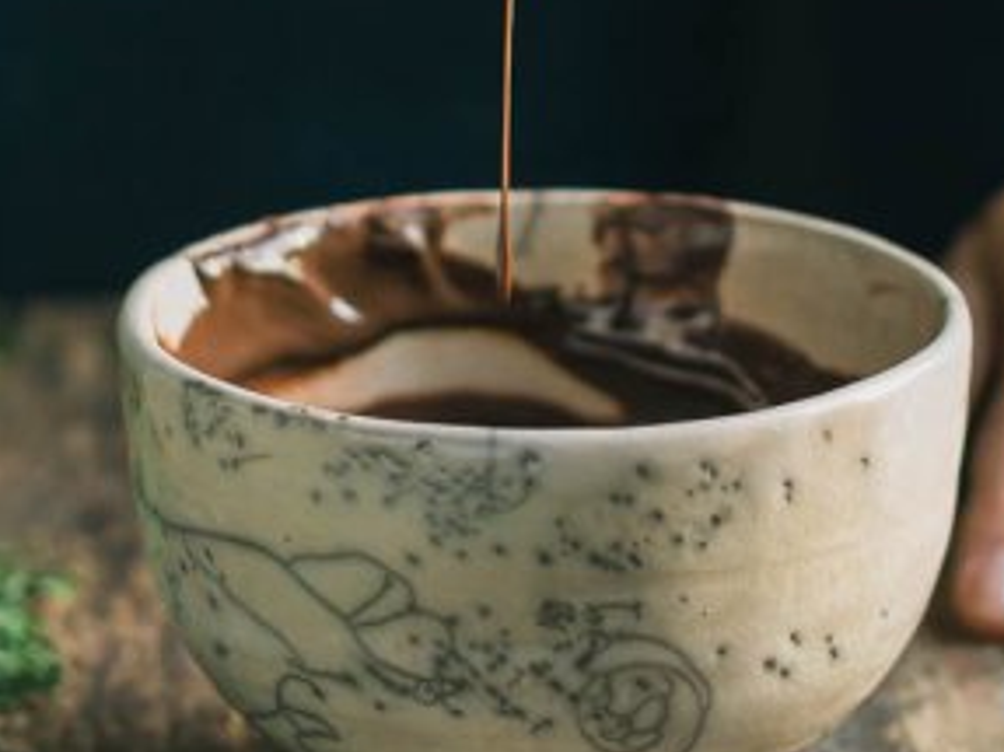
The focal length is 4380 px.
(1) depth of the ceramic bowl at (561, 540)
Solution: Close to 632 mm.
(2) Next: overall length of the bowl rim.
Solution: Looks like 131 mm.
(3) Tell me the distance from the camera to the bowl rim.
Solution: Depth: 629 mm.
